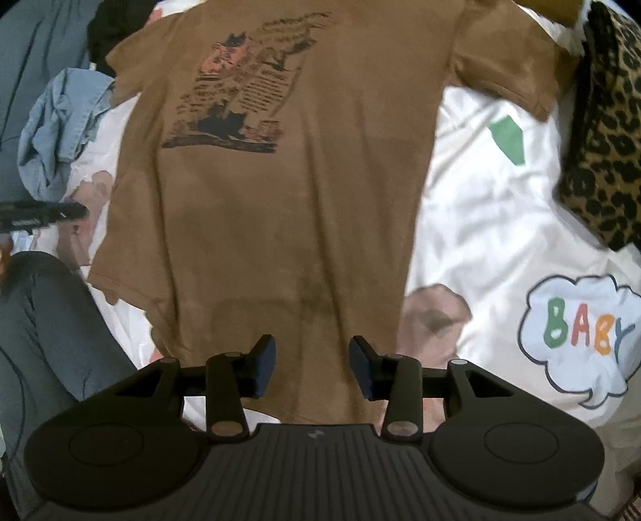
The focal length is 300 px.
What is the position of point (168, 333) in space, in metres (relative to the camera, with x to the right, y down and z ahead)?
(-0.175, 0.071, 0.308)

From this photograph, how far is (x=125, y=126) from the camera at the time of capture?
384 millimetres

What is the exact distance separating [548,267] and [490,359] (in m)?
0.10

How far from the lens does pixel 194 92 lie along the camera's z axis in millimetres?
355

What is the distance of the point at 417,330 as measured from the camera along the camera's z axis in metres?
0.24

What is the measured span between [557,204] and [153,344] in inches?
18.88

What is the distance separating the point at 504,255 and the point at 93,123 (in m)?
0.75

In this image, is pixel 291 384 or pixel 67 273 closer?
pixel 291 384

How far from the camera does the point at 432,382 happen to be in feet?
0.29

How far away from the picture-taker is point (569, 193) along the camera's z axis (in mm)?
193

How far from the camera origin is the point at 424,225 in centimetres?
25.8

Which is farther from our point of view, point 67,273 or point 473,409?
point 67,273

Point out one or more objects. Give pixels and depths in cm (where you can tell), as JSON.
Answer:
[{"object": "leopard-print cloth", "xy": [604, 132]}, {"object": "crumpled light blue garment", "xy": [60, 136]}, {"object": "white sheet", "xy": [480, 209], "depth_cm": 24.0}]

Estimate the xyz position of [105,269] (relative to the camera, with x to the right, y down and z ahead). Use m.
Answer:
(-0.304, -0.004, 0.343)

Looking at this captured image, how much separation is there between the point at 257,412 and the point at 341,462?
10.26 inches

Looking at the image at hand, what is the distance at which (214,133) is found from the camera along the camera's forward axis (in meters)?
0.33

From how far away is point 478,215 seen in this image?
24.0 centimetres

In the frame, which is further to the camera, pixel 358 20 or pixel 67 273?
pixel 67 273
